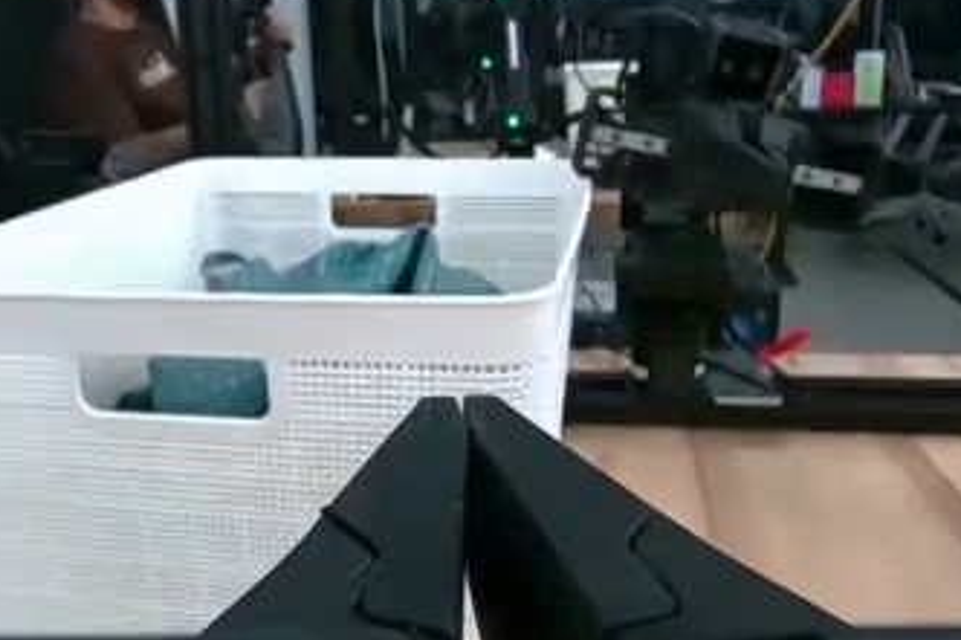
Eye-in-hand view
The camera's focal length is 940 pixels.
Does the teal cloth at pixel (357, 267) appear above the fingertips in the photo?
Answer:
yes
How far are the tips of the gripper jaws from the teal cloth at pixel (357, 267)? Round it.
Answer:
~0.30 m
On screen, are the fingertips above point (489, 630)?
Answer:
yes
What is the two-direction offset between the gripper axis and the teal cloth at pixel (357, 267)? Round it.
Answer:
left 0.03 m and down 0.08 m
